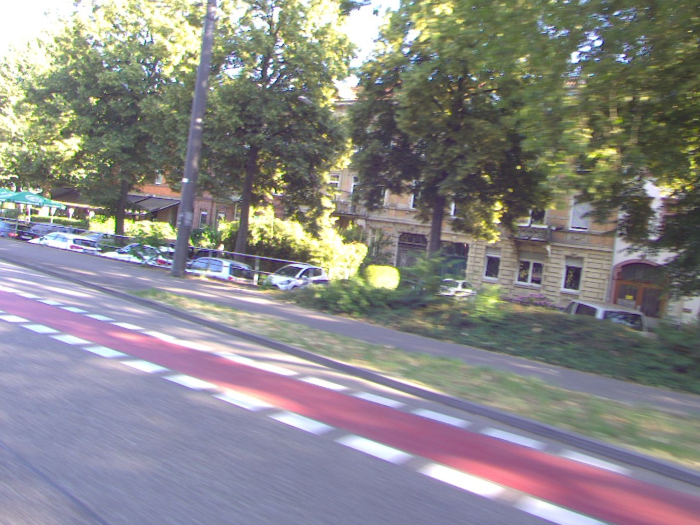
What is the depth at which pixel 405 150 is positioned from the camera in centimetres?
2131

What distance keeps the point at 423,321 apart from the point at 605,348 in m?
3.62

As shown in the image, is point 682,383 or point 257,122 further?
point 257,122

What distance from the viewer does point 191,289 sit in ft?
45.2

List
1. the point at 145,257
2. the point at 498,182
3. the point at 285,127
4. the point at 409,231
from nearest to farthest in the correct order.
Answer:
the point at 145,257, the point at 498,182, the point at 285,127, the point at 409,231

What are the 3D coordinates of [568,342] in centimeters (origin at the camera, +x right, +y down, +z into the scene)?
(379, 134, 895)

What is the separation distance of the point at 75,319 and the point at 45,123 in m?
27.1

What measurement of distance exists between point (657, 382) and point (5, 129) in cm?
5367

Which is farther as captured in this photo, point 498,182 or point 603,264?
point 603,264

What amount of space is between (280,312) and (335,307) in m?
1.27

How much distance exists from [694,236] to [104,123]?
30439 millimetres

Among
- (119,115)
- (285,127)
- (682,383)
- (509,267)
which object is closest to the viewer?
(682,383)

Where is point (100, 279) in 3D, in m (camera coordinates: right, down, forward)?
(-6.11, 0.41, 13.71)

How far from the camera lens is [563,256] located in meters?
31.5

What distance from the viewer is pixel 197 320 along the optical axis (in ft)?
31.2

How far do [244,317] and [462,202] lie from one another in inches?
670

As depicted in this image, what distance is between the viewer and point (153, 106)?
1120 inches

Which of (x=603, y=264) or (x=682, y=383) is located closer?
(x=682, y=383)

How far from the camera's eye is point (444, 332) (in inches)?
397

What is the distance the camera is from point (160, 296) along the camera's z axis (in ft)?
38.2

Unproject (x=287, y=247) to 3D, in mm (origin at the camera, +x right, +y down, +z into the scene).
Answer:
(-3877, -908, 34171)

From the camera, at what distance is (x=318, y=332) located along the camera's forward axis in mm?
9155

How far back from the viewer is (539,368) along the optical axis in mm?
8064
